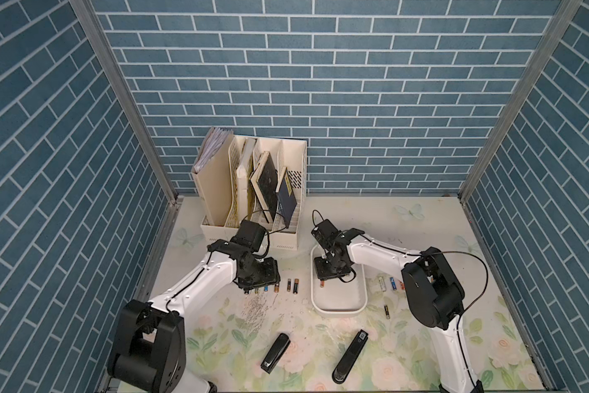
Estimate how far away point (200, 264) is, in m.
0.58
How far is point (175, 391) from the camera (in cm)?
47.8
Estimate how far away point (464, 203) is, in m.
1.28
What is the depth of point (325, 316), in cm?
91.2
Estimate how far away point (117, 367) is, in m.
0.45
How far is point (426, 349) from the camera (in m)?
0.86
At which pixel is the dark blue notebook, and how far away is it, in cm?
(288, 204), 111.8 cm
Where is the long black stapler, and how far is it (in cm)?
(344, 364), 78.8 cm
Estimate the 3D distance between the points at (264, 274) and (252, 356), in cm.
24.1
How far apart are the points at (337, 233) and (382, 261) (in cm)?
20.9
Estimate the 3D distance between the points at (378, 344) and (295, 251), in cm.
39.0
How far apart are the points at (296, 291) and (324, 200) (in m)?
0.42
